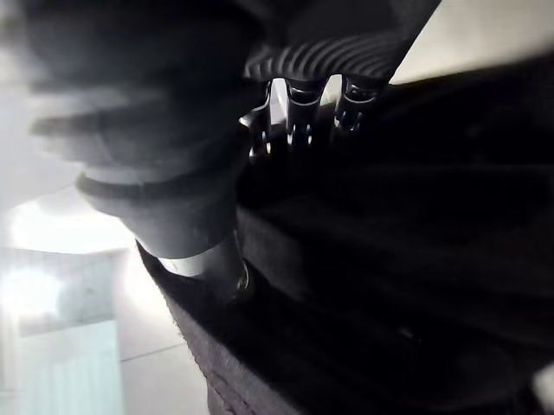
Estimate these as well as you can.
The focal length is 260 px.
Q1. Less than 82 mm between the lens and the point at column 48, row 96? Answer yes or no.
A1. Yes

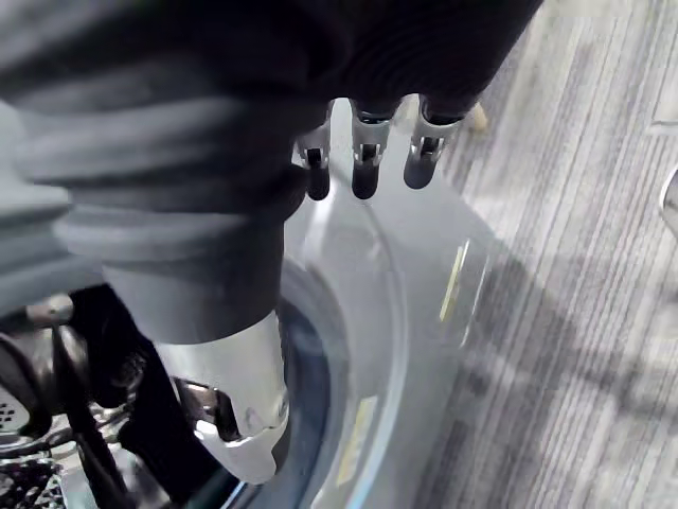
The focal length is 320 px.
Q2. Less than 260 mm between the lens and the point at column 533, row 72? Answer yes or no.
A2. No

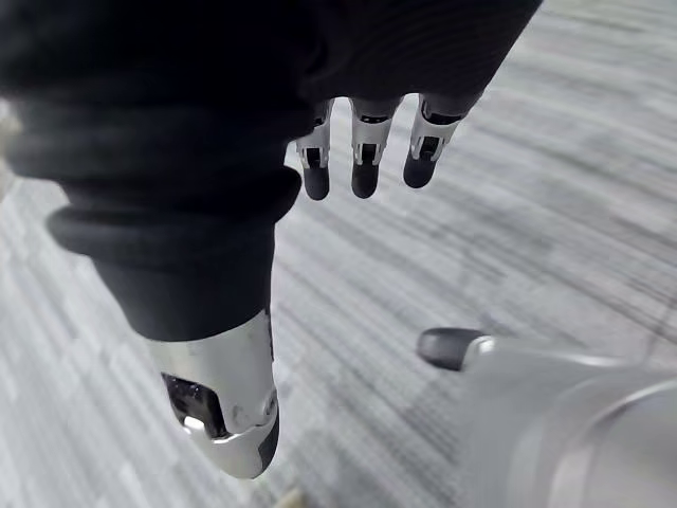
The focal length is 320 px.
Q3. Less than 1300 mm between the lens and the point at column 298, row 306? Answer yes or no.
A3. Yes

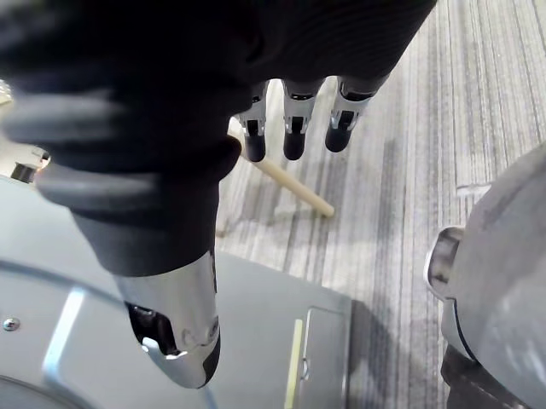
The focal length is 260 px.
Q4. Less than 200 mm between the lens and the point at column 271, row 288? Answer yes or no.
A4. No

